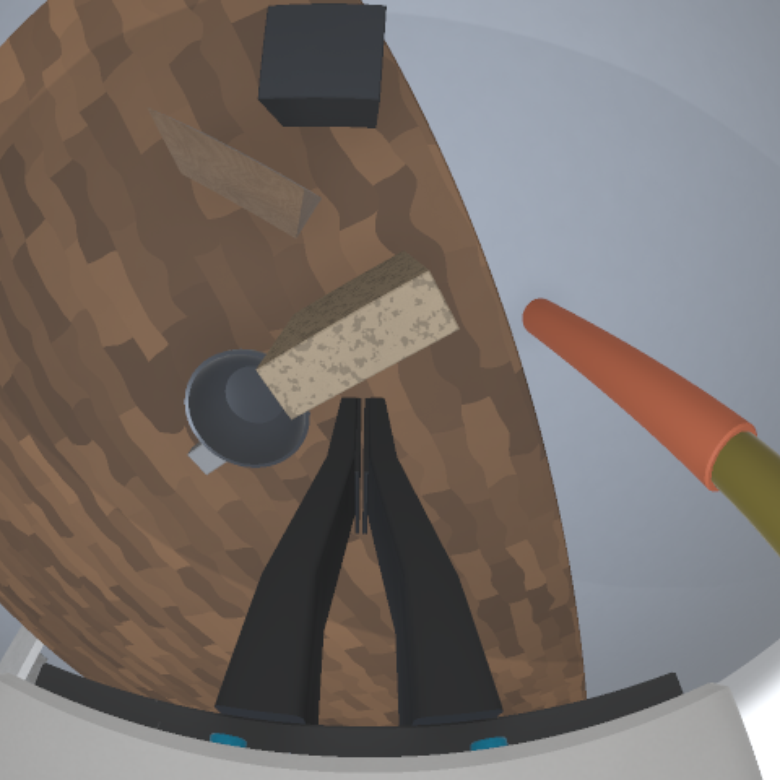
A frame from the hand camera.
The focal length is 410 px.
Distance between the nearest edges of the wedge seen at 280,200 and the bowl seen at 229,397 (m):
0.08 m
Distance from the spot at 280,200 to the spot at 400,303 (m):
0.10 m
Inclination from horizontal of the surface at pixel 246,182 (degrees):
69°
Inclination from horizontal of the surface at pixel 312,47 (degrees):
0°
